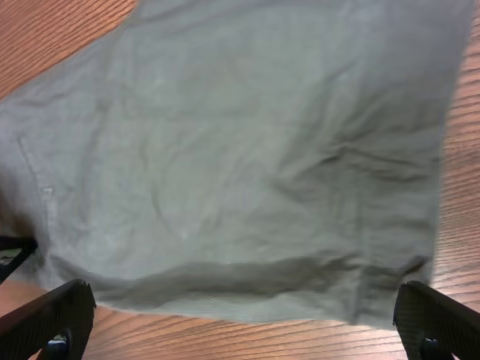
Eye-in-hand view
Is the pale grey garment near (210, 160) left or right of the gripper, and by how much? Report lengths in centimetres.
left by 3.3
Tell me how much farther the gripper must advance to line up with the pale grey garment. Report lengths in centimetres.
21.2
